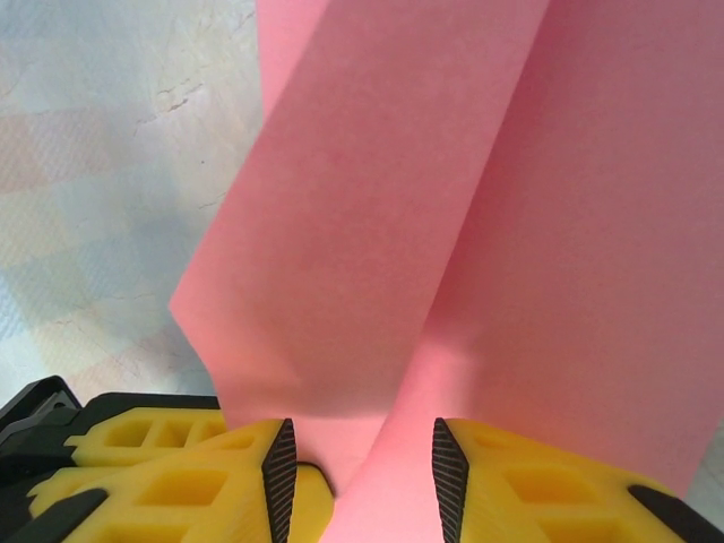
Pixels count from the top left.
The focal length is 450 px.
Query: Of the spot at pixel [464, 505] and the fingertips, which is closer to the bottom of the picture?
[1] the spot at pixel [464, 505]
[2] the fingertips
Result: 1
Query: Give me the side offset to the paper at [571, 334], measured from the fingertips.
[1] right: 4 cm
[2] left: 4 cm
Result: 1
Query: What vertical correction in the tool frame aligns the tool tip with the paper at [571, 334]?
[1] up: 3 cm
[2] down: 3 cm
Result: 1
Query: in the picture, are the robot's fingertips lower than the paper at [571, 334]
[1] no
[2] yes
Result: 2
